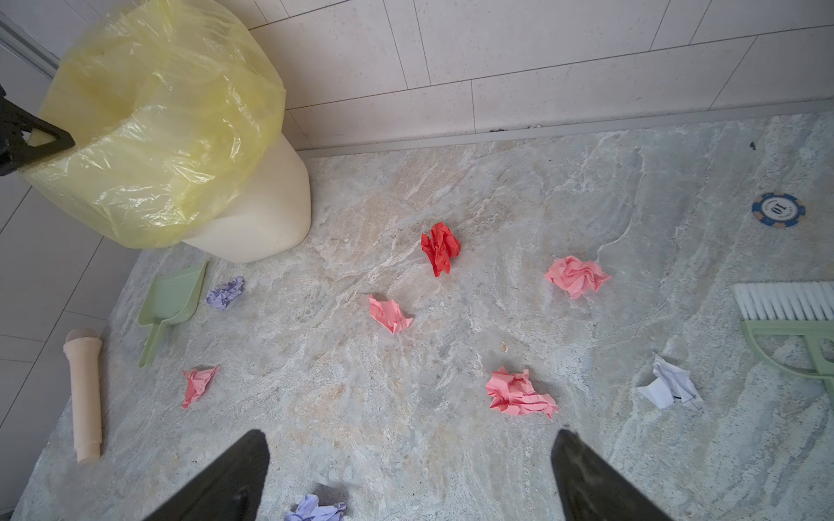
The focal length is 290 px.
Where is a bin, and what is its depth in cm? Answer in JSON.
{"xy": [266, 203], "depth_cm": 43.3}
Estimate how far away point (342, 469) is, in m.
0.363
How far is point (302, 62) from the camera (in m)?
0.455
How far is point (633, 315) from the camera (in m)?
0.326
